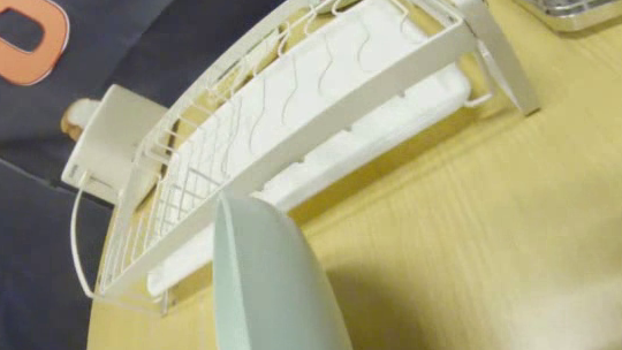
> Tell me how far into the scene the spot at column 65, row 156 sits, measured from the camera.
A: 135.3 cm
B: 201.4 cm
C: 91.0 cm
C
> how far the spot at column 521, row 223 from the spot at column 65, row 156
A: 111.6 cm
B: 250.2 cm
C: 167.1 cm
A
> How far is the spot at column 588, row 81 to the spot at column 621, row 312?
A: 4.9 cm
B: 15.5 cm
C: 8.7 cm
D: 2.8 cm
B
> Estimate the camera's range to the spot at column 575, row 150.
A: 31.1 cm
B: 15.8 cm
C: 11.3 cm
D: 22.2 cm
B
